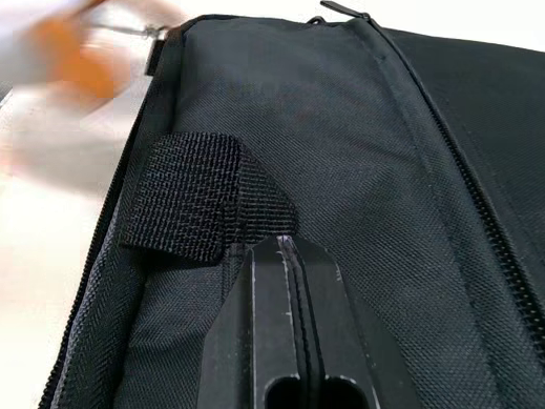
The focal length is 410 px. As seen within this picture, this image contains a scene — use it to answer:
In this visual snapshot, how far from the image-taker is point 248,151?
123 millimetres

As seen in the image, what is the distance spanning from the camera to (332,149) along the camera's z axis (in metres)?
0.13

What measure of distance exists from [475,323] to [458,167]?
49mm

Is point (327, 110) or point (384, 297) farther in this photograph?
point (327, 110)

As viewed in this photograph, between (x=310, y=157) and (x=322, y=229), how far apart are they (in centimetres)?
2.6

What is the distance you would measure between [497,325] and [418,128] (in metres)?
0.07

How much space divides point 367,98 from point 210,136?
0.07 m

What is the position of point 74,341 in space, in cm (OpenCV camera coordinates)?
(-4.1, 2.9, 8.3)

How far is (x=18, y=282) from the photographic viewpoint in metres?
0.16

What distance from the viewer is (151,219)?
0.349 feet

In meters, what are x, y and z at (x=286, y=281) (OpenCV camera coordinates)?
(0.002, 0.013, 0.071)

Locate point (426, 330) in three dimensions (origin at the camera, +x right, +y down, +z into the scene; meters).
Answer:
(0.033, 0.027, 0.091)

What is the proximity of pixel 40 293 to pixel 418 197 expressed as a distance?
140 millimetres

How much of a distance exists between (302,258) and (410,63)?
0.12m

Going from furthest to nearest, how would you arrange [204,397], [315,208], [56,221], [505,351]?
[56,221] > [315,208] > [505,351] > [204,397]

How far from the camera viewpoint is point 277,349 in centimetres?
5.9

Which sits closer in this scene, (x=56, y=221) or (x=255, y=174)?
(x=255, y=174)

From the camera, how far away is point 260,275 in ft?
0.23

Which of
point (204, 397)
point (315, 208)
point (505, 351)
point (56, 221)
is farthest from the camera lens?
point (56, 221)

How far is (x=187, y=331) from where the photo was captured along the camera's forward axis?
9.2 cm

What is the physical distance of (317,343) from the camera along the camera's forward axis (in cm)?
6.1

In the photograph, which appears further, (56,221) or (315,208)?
(56,221)

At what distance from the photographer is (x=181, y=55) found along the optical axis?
17.9cm
